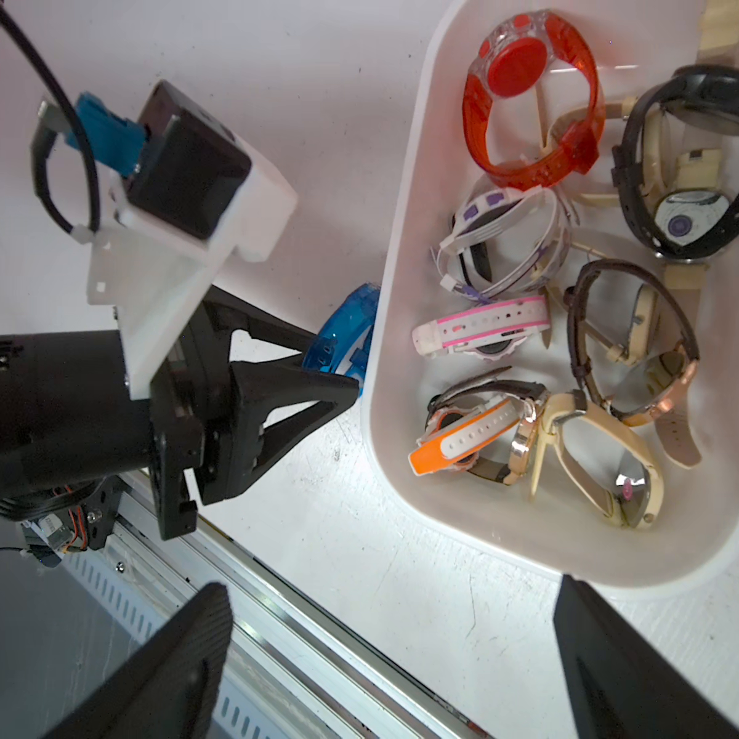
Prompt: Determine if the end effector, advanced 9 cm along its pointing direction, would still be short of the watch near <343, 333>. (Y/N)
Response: Y

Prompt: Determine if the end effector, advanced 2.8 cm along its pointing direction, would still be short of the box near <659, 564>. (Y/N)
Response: Y

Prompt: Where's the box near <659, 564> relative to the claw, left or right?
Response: With respect to the fingers, the box near <659, 564> is located on the right.

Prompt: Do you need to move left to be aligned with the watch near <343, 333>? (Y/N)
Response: Y

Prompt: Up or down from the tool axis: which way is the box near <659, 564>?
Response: To aim directly at the box near <659, 564>, the end effector must shift, in its own frame, down.

